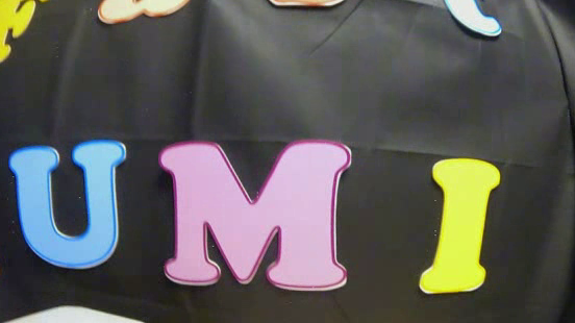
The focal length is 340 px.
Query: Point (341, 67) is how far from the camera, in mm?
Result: Close to 623 mm.
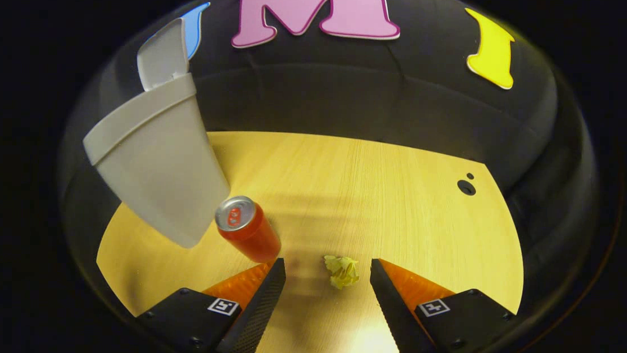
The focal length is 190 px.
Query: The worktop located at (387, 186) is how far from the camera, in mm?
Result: Close to 356 mm.
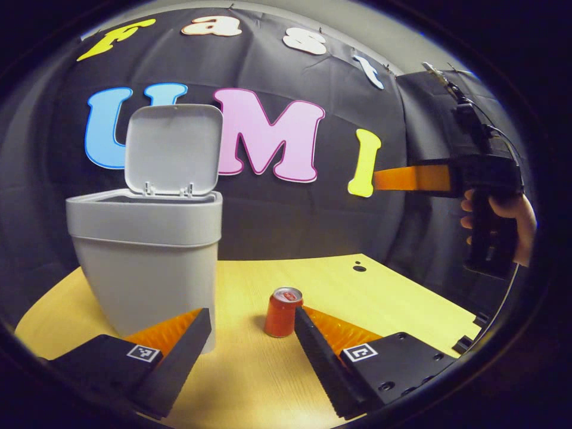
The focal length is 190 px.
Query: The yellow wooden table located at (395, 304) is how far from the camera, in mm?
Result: Close to 467 mm.
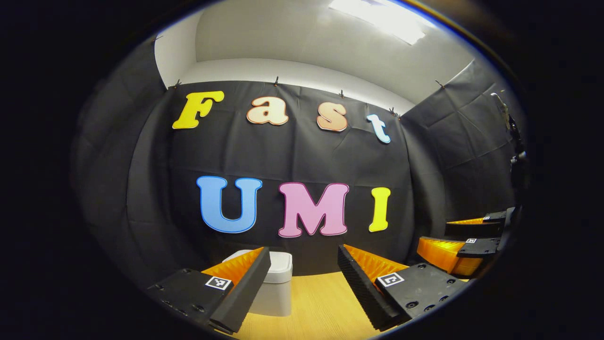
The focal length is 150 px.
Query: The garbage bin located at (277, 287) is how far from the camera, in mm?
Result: Close to 278 mm.
